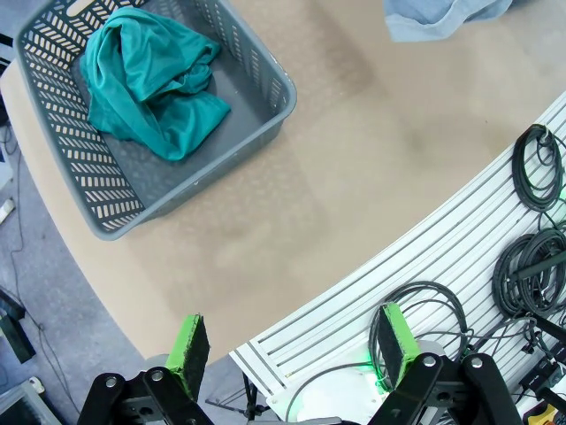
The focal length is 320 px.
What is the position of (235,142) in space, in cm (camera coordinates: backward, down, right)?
(-37.9, -8.7, -5.6)

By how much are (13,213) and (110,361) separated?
3.018 ft

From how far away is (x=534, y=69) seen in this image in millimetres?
378

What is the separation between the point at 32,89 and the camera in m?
0.252

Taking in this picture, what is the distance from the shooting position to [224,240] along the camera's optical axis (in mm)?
390

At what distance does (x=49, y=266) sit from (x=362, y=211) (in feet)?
5.105

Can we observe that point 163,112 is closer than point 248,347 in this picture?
Yes

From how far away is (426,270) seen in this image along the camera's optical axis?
0.541m

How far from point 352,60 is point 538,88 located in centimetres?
33.8

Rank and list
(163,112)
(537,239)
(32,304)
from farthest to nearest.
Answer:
(32,304)
(537,239)
(163,112)

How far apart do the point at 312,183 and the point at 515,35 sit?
0.445 metres

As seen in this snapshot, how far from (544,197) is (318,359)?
1.935 ft

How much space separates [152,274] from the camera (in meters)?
0.391

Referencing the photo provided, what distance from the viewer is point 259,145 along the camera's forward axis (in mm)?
340

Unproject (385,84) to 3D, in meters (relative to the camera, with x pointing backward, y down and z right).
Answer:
(-0.380, -0.168, 0.135)

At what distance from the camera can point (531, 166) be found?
0.528 m

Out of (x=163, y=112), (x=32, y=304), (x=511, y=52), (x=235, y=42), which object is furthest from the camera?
(x=32, y=304)

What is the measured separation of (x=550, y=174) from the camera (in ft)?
1.737

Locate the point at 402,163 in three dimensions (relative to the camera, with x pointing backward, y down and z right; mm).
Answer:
(-386, -64, 155)

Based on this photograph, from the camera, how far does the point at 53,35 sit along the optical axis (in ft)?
0.967

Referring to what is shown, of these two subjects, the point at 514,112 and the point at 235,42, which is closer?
the point at 235,42

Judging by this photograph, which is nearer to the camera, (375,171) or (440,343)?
(375,171)

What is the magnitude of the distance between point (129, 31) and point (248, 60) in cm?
13.2
